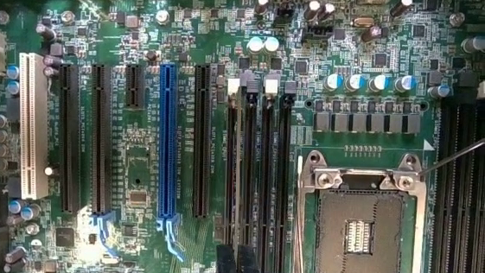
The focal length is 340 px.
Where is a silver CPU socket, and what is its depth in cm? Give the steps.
Position in the image: (359, 225)
Opposite edges: (298, 216), (424, 222)
Size in the image = sqrt((424 - 298)^2 + (222 - 216)^2) = 126 px
Real size: about 7.5 cm
Depth = focal length * real size / size in the image = 340 * 7.5 / 126 = 20.2 cm
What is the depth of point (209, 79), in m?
0.197
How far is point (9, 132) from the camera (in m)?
0.210
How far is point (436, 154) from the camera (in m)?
0.199
